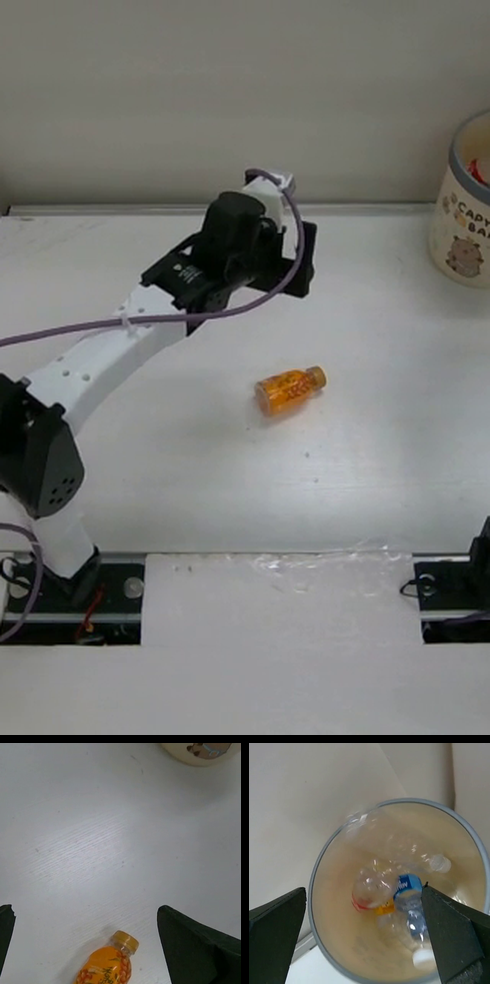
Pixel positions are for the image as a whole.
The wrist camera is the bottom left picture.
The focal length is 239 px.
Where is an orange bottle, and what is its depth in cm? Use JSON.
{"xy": [104, 981], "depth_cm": 31.3}
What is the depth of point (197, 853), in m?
0.43
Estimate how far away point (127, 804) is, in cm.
42.7
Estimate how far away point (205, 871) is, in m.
0.43
